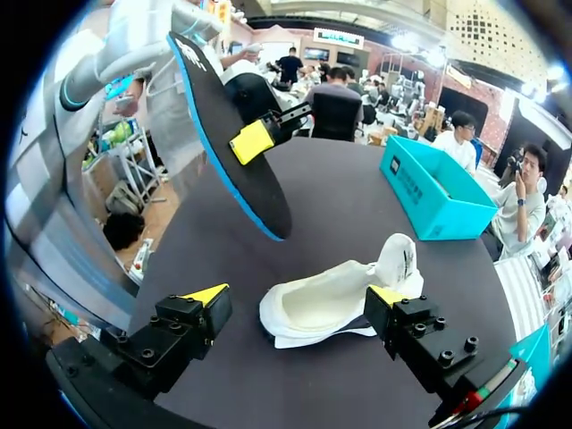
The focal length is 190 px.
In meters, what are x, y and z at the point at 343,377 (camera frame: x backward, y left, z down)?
(-0.207, -0.069, 0.242)

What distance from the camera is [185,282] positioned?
301 millimetres

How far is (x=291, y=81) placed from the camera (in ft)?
7.673

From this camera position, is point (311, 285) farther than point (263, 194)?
Yes

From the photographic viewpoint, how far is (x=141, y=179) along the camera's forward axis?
1.400 metres

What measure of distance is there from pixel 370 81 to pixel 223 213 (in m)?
5.642

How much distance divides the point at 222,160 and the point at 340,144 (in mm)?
782

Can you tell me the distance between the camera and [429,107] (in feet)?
11.085

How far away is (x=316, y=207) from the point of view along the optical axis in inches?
18.68

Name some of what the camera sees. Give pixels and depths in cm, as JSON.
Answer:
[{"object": "teal box", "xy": [438, 197], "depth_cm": 34.4}, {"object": "shoe", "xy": [331, 305], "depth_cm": 25.0}, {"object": "insole", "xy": [218, 126], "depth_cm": 11.6}]

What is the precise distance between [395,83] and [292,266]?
5.168 m

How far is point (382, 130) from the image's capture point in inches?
124.70

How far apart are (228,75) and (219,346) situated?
39.5 cm

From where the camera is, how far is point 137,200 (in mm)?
1334

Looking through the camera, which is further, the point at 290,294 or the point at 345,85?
the point at 345,85

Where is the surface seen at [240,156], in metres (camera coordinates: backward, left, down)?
(-0.131, 0.043, -0.047)

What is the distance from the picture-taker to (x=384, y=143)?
9.055 feet

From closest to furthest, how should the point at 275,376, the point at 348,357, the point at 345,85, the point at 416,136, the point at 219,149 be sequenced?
the point at 219,149
the point at 275,376
the point at 348,357
the point at 345,85
the point at 416,136
